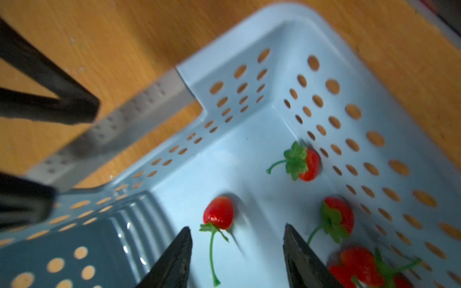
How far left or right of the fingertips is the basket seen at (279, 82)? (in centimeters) right by 3.4 centimeters
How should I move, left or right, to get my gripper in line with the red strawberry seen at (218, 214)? left
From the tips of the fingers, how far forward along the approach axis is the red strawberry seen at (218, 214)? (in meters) 0.028 meters
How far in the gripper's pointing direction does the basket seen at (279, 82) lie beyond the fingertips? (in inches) 2.4 inches
